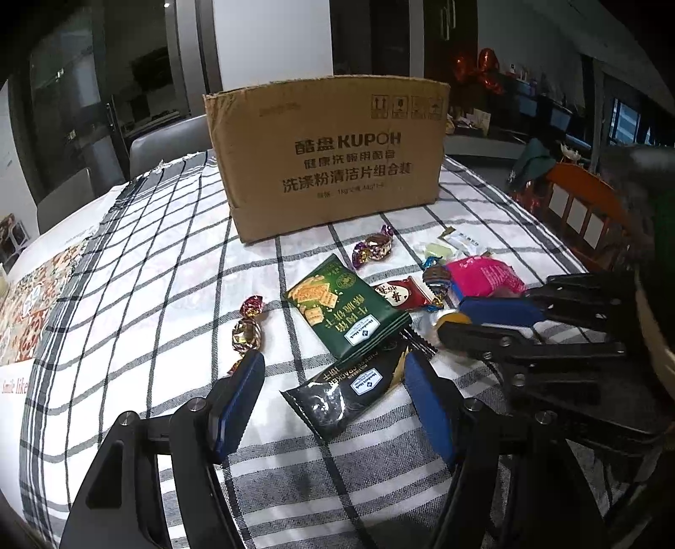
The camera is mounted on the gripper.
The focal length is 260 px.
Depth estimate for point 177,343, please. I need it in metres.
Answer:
About 0.178 metres from the camera.
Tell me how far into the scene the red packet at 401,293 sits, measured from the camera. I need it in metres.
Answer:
It's about 0.176 metres away.
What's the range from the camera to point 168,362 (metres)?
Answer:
0.165 metres.
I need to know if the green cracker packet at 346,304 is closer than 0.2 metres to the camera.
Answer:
yes
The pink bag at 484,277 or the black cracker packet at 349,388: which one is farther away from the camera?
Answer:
The pink bag, it's more distant.
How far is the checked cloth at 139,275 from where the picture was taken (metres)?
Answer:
Depth: 0.237 metres.
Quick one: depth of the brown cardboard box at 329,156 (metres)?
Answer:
Its depth is about 0.211 metres.
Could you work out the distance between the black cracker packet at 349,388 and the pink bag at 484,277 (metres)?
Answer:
Around 0.129 metres, point to point.
